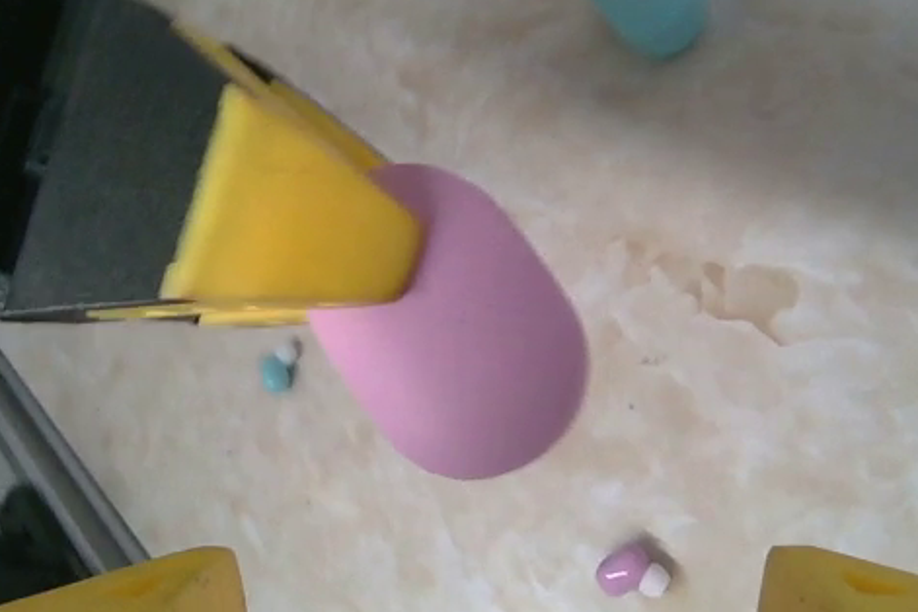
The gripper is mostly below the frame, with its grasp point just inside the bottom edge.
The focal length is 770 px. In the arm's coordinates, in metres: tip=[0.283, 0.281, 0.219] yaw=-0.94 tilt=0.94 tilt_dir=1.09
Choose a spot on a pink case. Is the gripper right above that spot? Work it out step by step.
Pink case: at (459, 326)
Going straight down, the gripper lands at: (811, 579)
Gap right in the image ≈ -0.019 m
Gap up in the image ≈ 0.041 m
Image right, in the arm's axes = (cos(yaw), sin(yaw)) = (cos(-0.94), sin(-0.94)) = (0.590, -0.808)
Image up, in the arm's axes = (-sin(yaw), cos(yaw)) = (0.808, 0.590)
Move = gap right × image right + gap up × image up = -0.019 × (0.590, -0.808) + 0.041 × (0.808, 0.590) = (0.022, 0.040) m
New position = tip + move = (0.283, 0.281) + (0.022, 0.040) = (0.305, 0.321) m
Distance to move = √(0.022² + 0.040²) = 0.046 m
Lined up (within 0.02 m)? 0.046 ≥ 0.02, so no
